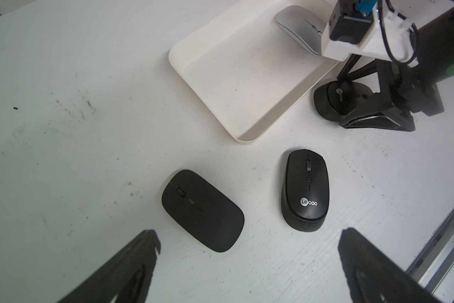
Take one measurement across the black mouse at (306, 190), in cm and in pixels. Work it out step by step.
Actual size ~ 5.9 cm
Edge pixels: (282, 188), (329, 193)
Apparent size = sqrt((329 - 282)**2 + (193 - 188)**2) = 47 px
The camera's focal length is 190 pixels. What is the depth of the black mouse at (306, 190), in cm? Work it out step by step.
Distance = focal length * actual size / apparent size = 190 * 5.9 / 47 = 23.9 cm
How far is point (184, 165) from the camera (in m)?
0.28
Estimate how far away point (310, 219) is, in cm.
23.3
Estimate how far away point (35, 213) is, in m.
0.25
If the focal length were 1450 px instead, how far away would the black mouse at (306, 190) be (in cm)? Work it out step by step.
Distance = focal length * actual size / apparent size = 1450 * 5.9 / 47 = 182.0 cm
